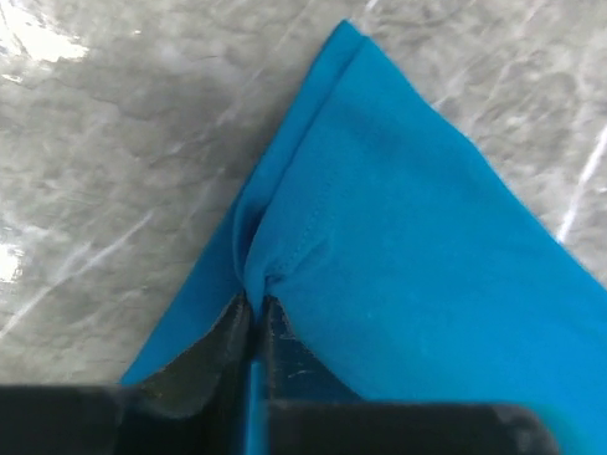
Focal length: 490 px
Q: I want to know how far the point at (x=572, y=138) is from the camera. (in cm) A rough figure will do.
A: The camera is 22 centimetres from the point at (x=572, y=138).
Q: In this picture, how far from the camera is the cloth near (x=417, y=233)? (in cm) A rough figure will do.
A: 19 centimetres.
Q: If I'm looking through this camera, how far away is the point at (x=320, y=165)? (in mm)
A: The camera is 173 millimetres from the point at (x=320, y=165).
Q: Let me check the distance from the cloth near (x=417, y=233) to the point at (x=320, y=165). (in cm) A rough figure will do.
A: About 5 centimetres.
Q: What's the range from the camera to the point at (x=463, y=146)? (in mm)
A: That's 184 millimetres.
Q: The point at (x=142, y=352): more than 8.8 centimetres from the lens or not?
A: Yes.
